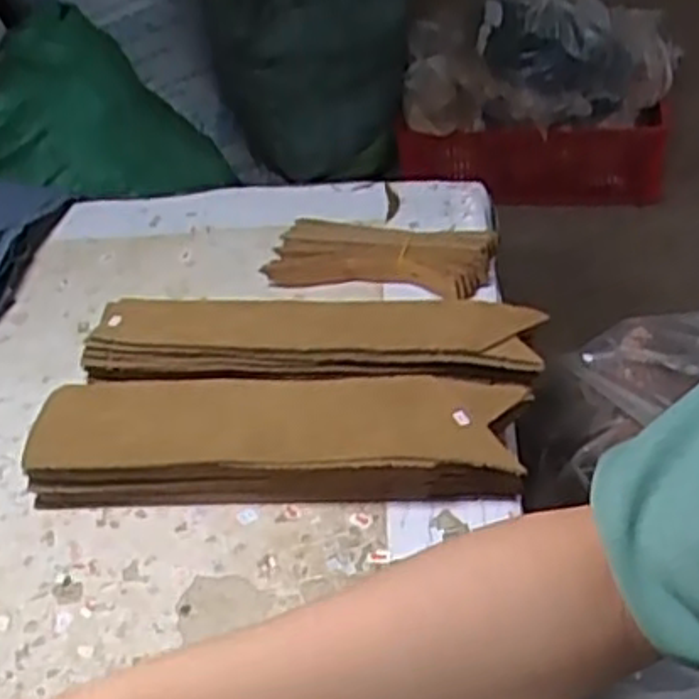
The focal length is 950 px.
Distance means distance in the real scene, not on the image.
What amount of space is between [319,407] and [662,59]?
1790 mm

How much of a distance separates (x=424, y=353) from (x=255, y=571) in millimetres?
140

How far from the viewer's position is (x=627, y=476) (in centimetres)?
34.9

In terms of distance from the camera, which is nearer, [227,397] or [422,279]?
[227,397]

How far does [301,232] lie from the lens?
0.608 meters

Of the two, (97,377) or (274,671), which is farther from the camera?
(97,377)

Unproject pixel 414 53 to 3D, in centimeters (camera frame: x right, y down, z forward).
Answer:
(13.6, -61.7, 201.2)

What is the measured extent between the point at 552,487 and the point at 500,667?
0.378 metres

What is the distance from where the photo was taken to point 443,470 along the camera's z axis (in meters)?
0.446

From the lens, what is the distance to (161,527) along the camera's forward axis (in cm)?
47.0

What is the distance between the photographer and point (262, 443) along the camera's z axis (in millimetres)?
449

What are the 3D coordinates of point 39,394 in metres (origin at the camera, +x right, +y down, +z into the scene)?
(-0.178, 0.026, 0.554)

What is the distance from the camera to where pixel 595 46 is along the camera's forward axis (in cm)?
193.1

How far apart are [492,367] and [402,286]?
0.381ft

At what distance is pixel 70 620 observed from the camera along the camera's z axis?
0.434m

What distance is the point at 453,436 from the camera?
0.449 m

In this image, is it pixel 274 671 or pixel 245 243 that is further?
pixel 245 243

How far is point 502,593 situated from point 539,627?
20mm

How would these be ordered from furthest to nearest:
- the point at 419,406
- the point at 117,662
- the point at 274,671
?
the point at 419,406
the point at 117,662
the point at 274,671

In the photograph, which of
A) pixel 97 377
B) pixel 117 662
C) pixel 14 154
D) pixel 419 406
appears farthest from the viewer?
pixel 14 154

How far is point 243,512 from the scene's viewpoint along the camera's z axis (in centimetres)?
46.9

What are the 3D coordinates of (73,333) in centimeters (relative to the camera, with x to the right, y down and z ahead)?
(-17.0, -1.0, 59.5)
